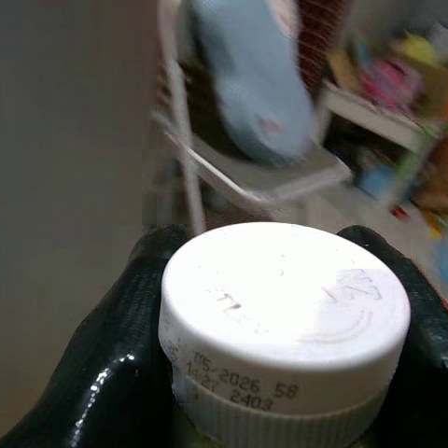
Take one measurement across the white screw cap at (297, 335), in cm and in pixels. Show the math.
Physical size ≈ 3.8 cm
Edge pixels: (158, 335), (406, 335)
Apparent size = 406 − 158 = 248 px
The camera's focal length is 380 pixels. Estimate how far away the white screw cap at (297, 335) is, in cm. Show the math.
Depth = focal length × physical size / apparent size = 380 × 3.8 / 248 = 5.8 cm
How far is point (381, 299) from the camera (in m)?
0.061
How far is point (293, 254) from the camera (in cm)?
6.9
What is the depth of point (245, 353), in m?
0.052
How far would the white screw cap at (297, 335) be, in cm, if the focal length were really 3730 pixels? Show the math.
Depth = focal length × physical size / apparent size = 3730 × 3.8 / 248 = 57.2 cm
